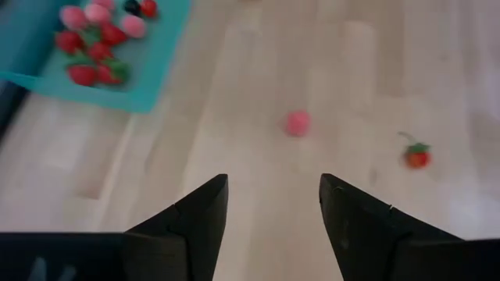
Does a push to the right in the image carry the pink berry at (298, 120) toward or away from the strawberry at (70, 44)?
Away from
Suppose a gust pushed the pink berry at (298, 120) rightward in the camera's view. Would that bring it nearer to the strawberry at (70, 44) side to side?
No
